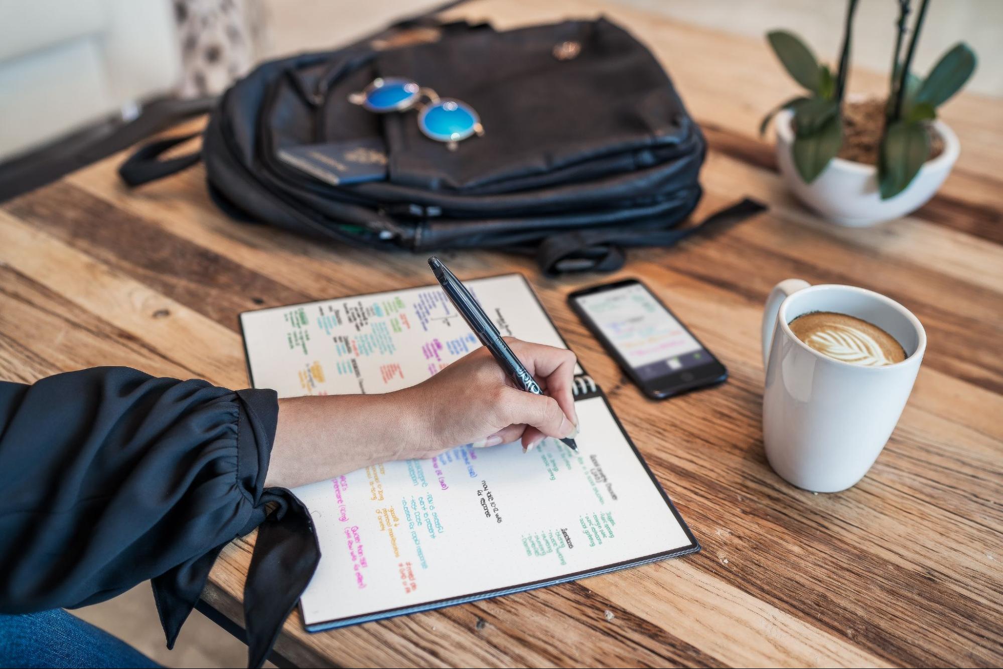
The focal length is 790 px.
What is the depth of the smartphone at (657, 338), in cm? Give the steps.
Edge pixels: (593, 286), (695, 390)
Physical size across the line of sight ~ 14.1 cm
Size in the image = sqrt((695 - 593)**2 + (390 - 286)**2) = 146 px
Distance from the camera = focal length * physical size / size in the image = 790 * 14.1 / 146 = 76.3 cm
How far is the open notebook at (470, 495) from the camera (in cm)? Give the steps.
Edge pixels: (300, 615), (692, 535)
Physical size across the line of sight ~ 30.0 cm
Size in the image = sqrt((692 - 300)**2 + (615 - 535)**2) = 400 px
Distance from the camera = focal length * physical size / size in the image = 790 * 30.0 / 400 = 59.2 cm
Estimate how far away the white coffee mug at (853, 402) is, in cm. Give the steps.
Edge pixels: (835, 284), (835, 492)
Physical size across the line of sight ~ 15.6 cm
Size in the image = 492 - 284 = 208 px
Distance from the camera = focal length * physical size / size in the image = 790 * 15.6 / 208 = 59.2 cm
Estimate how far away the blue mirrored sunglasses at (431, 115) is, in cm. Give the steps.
Edge pixels: (369, 84), (480, 135)
Physical size across the line of sight ~ 14.4 cm
Size in the image = sqrt((480 - 369)**2 + (135 - 84)**2) = 122 px
Distance from the camera = focal length * physical size / size in the image = 790 * 14.4 / 122 = 93.2 cm
